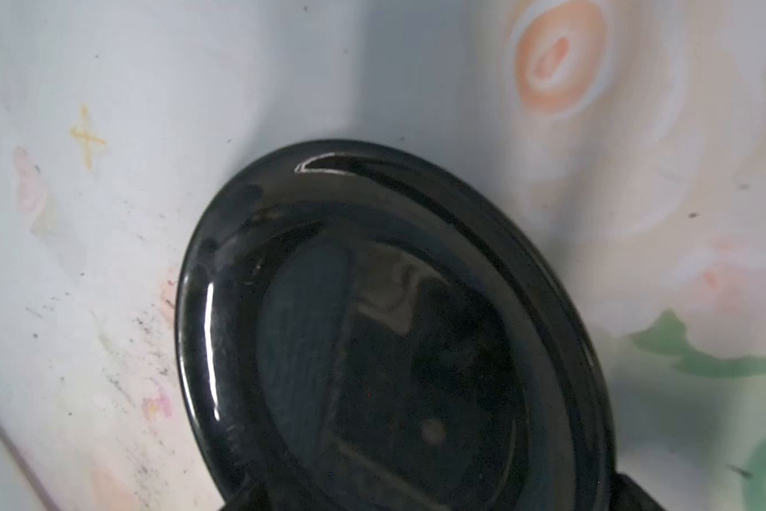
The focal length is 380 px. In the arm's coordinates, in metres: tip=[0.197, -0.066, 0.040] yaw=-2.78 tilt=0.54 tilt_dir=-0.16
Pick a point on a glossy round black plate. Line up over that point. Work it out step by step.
Glossy round black plate: at (395, 334)
Spot straight below the gripper: (457, 451)
Error right in the image ~ -0.021 m
Error up in the image ~ 0.030 m
Image right, in the arm's axes = (cos(yaw), sin(yaw)) = (cos(-2.78), sin(-2.78)) = (-0.935, -0.354)
Image up, in the arm's axes = (-sin(yaw), cos(yaw)) = (0.354, -0.935)
Move = error right * image right + error up * image up = -0.021 * (-0.935, -0.354) + 0.030 * (0.354, -0.935) = (0.030, -0.021) m
New position = tip + move = (0.197, -0.066) + (0.030, -0.021) = (0.227, -0.087) m
Length of the move = sqrt(0.030**2 + (-0.021)**2) = 0.037 m
Lined up before moving (within 0.02 m)? 0.037 >= 0.02, so no
